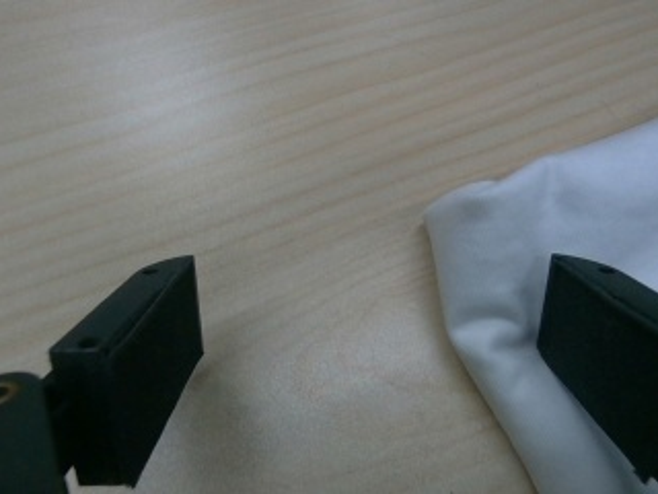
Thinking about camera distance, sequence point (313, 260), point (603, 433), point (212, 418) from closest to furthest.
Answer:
point (603, 433) → point (212, 418) → point (313, 260)

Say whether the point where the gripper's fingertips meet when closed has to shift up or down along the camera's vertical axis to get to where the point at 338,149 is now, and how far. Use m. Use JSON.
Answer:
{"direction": "up", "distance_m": 0.041}

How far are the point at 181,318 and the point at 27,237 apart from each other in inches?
3.33

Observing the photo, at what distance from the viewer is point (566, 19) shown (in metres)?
0.193

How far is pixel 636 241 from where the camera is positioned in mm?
108

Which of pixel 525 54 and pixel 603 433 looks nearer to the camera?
pixel 603 433

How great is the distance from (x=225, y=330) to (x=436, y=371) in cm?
5.5

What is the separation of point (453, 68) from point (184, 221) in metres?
0.119

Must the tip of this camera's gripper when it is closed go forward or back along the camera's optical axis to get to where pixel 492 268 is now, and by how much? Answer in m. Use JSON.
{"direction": "back", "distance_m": 0.018}

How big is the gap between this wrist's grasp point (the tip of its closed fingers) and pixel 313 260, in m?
0.021

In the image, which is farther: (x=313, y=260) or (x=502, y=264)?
(x=313, y=260)

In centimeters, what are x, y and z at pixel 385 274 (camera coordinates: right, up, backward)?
(1.6, -0.8, -12.4)

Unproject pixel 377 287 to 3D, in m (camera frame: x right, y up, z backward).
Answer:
(0.013, -0.011, -0.122)

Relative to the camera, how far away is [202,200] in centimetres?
14.1

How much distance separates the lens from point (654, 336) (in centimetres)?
6.6

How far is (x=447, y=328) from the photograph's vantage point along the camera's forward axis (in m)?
0.101

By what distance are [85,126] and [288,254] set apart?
9.5cm

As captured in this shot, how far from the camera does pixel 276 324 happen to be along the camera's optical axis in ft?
0.386

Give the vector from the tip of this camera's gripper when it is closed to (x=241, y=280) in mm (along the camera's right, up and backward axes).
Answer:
(-35, -2, -12)

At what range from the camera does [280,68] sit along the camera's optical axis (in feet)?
0.582

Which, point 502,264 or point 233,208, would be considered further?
point 233,208

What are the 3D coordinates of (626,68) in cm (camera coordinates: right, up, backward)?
(11.8, 7.1, -17.4)

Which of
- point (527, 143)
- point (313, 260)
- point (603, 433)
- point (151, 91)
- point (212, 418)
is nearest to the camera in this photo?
point (603, 433)

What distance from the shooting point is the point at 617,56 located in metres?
0.178

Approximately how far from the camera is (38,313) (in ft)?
0.397

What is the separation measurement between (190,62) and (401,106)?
0.088 m
